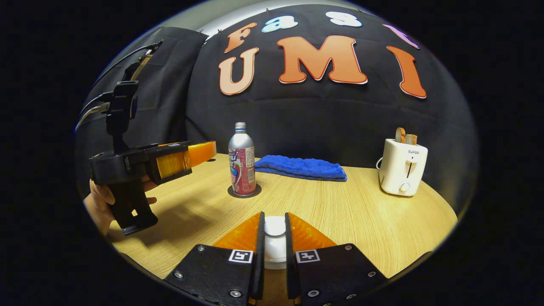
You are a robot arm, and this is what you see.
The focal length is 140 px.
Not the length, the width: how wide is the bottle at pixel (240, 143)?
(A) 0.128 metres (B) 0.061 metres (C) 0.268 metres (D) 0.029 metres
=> B
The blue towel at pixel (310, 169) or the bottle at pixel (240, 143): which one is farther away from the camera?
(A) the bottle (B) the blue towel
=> B
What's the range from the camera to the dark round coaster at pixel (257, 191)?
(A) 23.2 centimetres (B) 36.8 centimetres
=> B
